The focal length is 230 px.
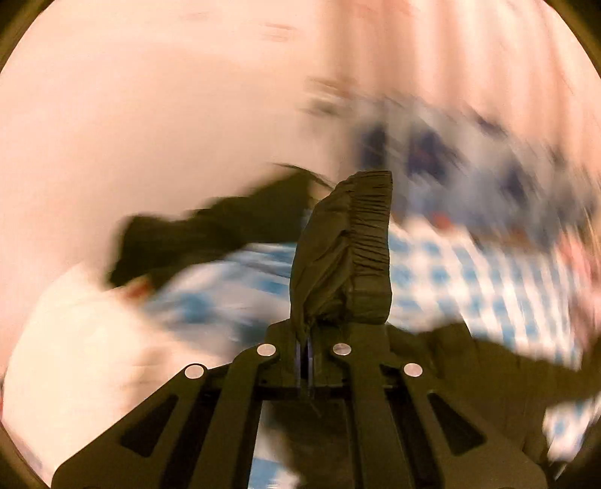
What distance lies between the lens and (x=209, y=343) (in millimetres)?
294

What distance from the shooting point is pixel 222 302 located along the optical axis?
34.2 cm

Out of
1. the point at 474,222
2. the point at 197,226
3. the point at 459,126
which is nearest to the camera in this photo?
the point at 197,226

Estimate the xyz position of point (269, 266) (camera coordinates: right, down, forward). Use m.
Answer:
(-0.052, 0.037, 0.413)

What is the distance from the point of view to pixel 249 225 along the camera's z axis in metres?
0.43

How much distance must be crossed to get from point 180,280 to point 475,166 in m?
0.98

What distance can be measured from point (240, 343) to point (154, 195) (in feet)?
1.26

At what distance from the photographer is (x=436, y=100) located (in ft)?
1.91

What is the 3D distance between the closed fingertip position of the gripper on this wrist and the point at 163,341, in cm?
22.2

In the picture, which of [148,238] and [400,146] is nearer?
[148,238]

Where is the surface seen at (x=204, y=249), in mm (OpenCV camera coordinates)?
(-160, 6, 372)

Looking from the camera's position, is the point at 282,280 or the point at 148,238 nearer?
the point at 148,238

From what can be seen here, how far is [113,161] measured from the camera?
0.32m

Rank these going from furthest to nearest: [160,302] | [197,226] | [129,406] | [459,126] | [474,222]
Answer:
[474,222] > [459,126] > [197,226] > [160,302] > [129,406]

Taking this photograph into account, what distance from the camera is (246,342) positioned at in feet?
1.04

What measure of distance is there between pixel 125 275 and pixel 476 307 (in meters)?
0.78

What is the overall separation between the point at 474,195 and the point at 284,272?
2.671 ft

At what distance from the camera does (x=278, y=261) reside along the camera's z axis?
1.392 ft

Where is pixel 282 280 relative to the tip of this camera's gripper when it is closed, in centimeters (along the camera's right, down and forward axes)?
(-2.7, 2.7, 27.1)

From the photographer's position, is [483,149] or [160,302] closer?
[160,302]

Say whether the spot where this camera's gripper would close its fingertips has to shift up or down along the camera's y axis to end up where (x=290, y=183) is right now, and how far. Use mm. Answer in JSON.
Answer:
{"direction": "up", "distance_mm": 163}

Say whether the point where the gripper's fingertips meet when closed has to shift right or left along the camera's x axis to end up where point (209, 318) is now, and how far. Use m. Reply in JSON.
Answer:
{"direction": "left", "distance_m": 0.138}

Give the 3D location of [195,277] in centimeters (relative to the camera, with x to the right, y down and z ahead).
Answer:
(-16.2, 5.1, 34.0)

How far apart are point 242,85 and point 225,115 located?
0.16 meters

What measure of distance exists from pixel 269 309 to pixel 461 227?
2.786 feet

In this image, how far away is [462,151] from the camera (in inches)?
24.88

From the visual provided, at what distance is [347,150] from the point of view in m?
0.86
